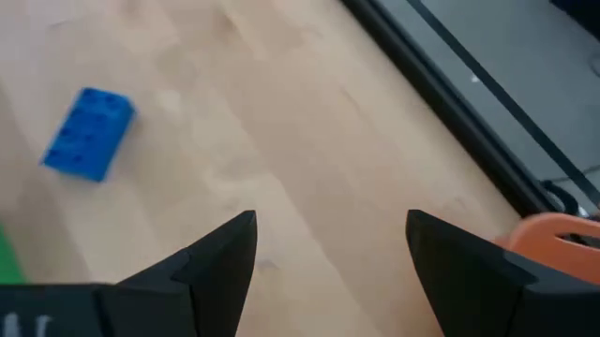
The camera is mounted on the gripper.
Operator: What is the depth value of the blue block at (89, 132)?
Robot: 20.2 centimeters.
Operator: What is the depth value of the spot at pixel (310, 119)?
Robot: 25.2 centimeters.
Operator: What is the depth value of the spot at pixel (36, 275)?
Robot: 18.8 centimeters.
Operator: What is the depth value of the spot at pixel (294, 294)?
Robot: 20.5 centimeters.
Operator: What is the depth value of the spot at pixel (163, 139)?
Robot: 22.9 centimeters.
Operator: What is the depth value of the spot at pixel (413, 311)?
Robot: 21.2 centimeters.
